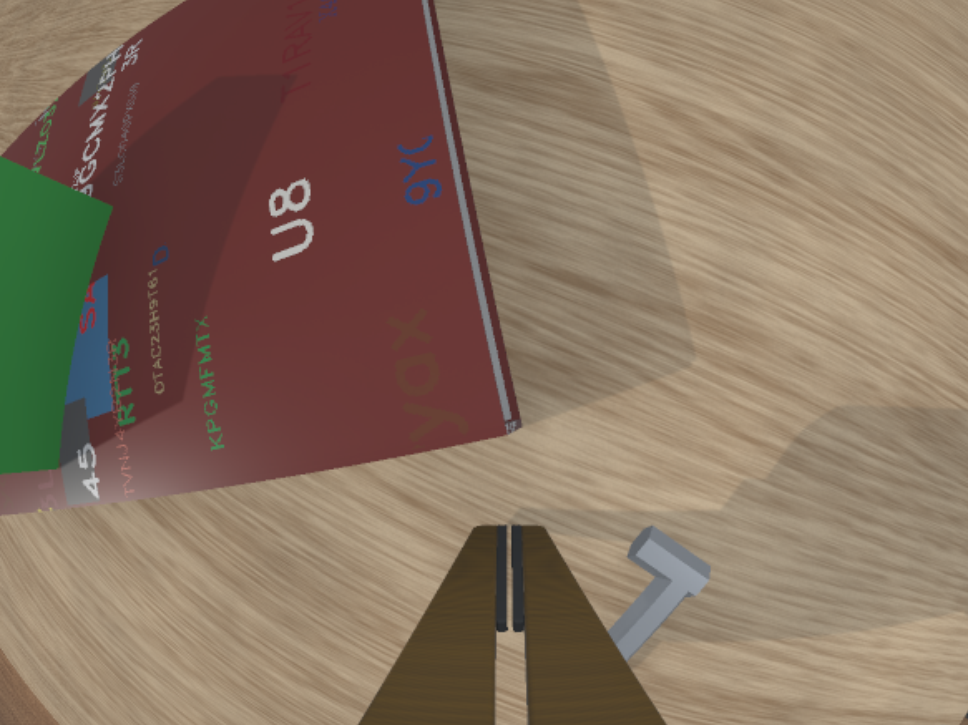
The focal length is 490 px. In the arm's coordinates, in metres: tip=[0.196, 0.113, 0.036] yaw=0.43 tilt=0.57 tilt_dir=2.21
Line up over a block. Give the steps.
Block: at (40, 307)
Spot straight below the gripper: (511, 526)
Offset right in the image ≈ -0.127 m
Offset up in the image ≈ 0.052 m
Image right, in the arm's axes = (cos(yaw), sin(yaw)) = (cos(0.43), sin(0.43)) = (0.909, 0.417)
Image up, in the arm's axes = (-sin(yaw), cos(yaw)) = (-0.417, 0.909)
Move = offset right * image right + offset up * image up = -0.127 * (0.909, 0.417) + 0.052 * (-0.417, 0.909) = (-0.137, -0.006) m
Target = tip + move = (0.196, 0.113) + (-0.137, -0.006) = (0.059, 0.107) m
Length of the move = sqrt((-0.137)^2 + (-0.006)^2) = 0.137 m
Lined up already (within 0.02 m)? 0.137 >= 0.02, so no
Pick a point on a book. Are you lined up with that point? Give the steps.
Book: at (271, 244)
Spot straight below the gripper: (511, 526)
Offset right in the image ≈ -0.051 m
Offset up in the image ≈ 0.064 m
Image right, in the arm's axes = (cos(yaw), sin(yaw)) = (cos(0.43), sin(0.43)) = (0.909, 0.417)
Image up, in the arm's axes = (-sin(yaw), cos(yaw)) = (-0.417, 0.909)
Move = offset right * image right + offset up * image up = -0.051 * (0.909, 0.417) + 0.064 * (-0.417, 0.909) = (-0.073, 0.037) m
Target = tip + move = (0.196, 0.113) + (-0.073, 0.037) = (0.123, 0.150) m
Length of the move = sqrt((-0.073)^2 + 0.037^2) = 0.082 m
Lined up (within 0.02 m)? 0.082 >= 0.02, so no
